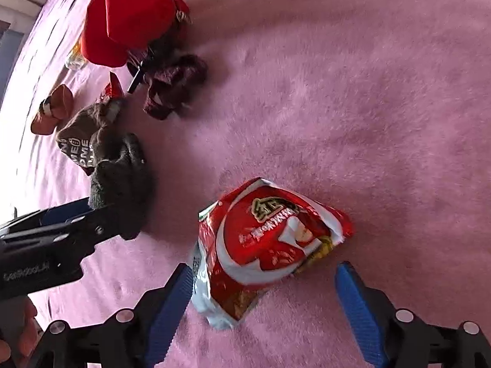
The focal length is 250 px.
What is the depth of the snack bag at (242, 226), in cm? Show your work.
Physical span ≈ 5.2 cm
Edge pixels: (220, 197), (283, 278)
Span in pixels = sqrt((283 - 220)^2 + (278 - 197)^2) = 103 px
Depth = focal length * physical span / span in pixels = 250 * 5.2 / 103 = 12.6 cm
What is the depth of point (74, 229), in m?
0.10
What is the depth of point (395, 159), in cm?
12.6
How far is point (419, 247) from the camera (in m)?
0.12
